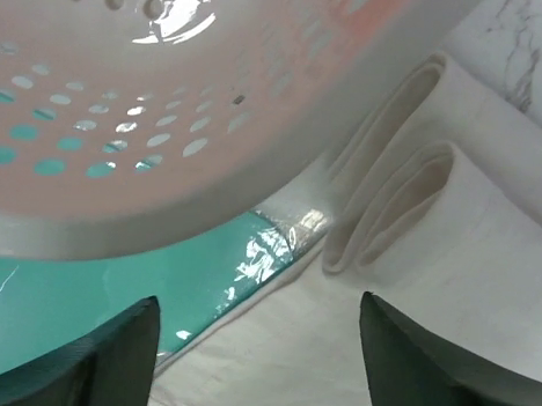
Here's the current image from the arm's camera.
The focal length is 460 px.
> With x growing to the right, is centre_x minus the laundry basket @ (x=83, y=116)'s x greater than zero?
1: yes
2: no
1: yes
> In a 1x2 grid whose cells are indexed by decreasing x, which cell contains the laundry basket @ (x=83, y=116), column 1 or column 0?
1: column 0
2: column 1
2: column 1
